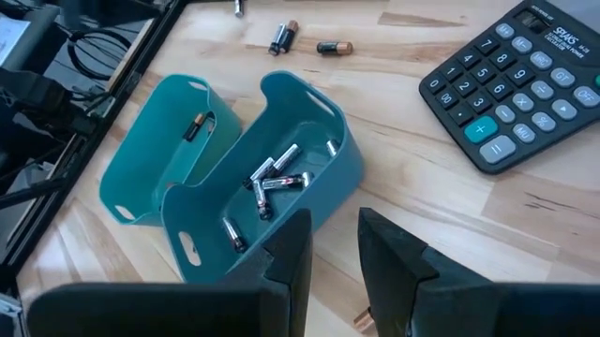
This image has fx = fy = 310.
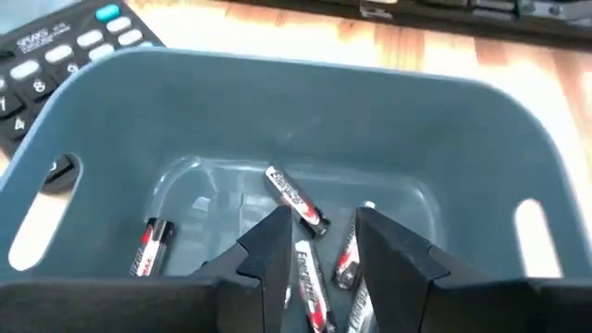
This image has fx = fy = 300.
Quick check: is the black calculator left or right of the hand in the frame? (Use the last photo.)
Left
